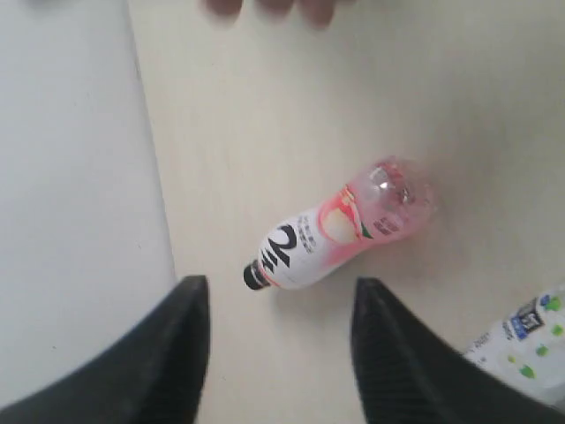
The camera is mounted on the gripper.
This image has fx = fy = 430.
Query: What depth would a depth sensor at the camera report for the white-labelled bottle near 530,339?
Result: 28.0 centimeters
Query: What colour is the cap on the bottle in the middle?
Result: The cap is black.
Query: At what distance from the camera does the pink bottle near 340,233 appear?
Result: 36.1 centimeters
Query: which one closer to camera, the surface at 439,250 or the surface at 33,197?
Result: the surface at 439,250
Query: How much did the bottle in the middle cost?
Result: Can't tell from the photo
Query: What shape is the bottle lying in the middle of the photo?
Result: Roughly cylindrical, with rounded shoulders
